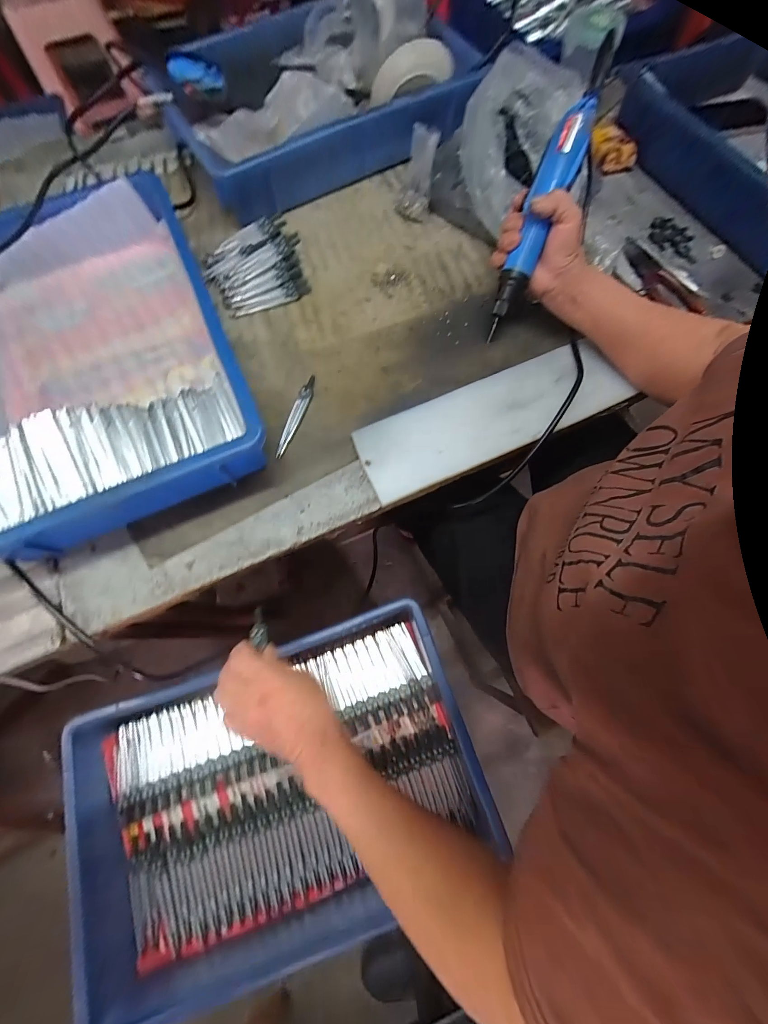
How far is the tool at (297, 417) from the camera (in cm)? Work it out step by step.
Edges: (314, 375), (277, 459)
Real size parallel to the image plane ≈ 10.7 cm
Size in the image = sqrt((314 - 277)^2 + (459 - 375)^2) = 92 px
Focal length ≈ 360 px
Depth = focal length * real size / size in the image = 360 * 10.7 / 92 = 41.9 cm
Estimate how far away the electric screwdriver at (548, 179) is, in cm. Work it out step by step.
Edges: (615, 31), (490, 342)
Real size parallel to the image plane ≈ 34.6 cm
Size in the image = sqrt((615 - 490)^2 + (342 - 31)^2) = 335 px
Depth = focal length * real size / size in the image = 360 * 34.6 / 335 = 37.2 cm
